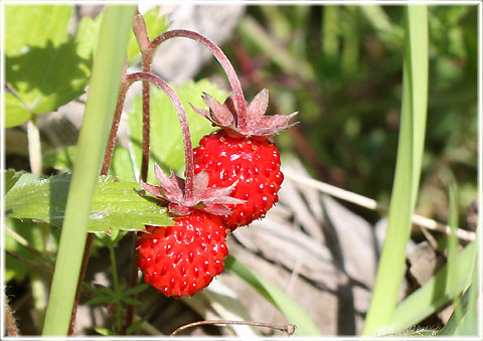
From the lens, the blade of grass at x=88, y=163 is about 11 centimetres away.
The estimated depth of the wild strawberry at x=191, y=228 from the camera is 13 centimetres.
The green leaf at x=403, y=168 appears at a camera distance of 16 centimetres.
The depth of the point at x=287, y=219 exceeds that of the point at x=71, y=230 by 9 centimetres.
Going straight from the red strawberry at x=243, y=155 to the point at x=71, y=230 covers 3 centimetres.
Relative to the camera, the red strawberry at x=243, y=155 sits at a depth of 14 centimetres.
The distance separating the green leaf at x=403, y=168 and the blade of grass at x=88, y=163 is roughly 6 centimetres.
